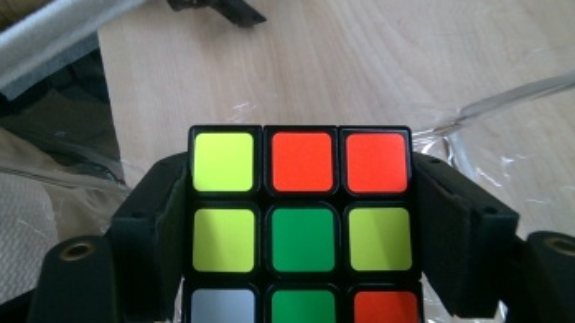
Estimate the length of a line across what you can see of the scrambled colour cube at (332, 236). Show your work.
Actual span ≈ 5.5 cm
Opposite edges: (188, 236), (416, 236)
Span in pixels = 416 - 188 = 228 px
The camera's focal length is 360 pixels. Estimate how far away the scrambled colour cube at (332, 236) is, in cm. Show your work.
Distance from the camera = focal length · actual span / span in pixels = 360 · 5.5 / 228 = 8.7 cm
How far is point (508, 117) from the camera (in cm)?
27.7
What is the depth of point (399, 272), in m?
0.085
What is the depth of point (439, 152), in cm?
27.6
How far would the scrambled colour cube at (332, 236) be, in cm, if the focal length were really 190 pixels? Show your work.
Distance from the camera = focal length · actual span / span in pixels = 190 · 5.5 / 228 = 4.6 cm
